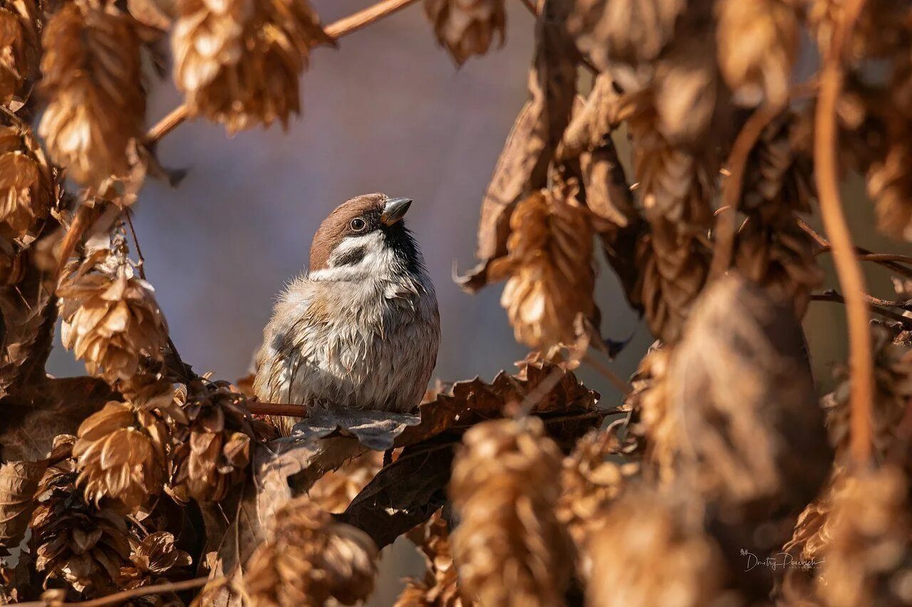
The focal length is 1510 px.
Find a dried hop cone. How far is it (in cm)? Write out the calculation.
Position in the image: (548, 270)
Opposite edges: (544, 348), (552, 190)
Apparent size = √((552 − 544)² + (348 − 190)²) = 158 px
Physical size ≈ 4.8 cm
Depth = focal length × physical size ÷ apparent size = 1510 × 4.8 ÷ 158 = 45.9 cm
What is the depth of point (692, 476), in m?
0.383
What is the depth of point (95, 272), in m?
0.536
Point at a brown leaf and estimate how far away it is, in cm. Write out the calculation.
Position in the image: (505, 396)
Opposite edges: (400, 435), (596, 393)
Apparent size = √((596 − 400)² + (435 − 393)²) = 200 px
Physical size ≈ 7.8 cm
Depth = focal length × physical size ÷ apparent size = 1510 × 7.8 ÷ 200 = 58.9 cm
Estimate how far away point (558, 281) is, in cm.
45.7
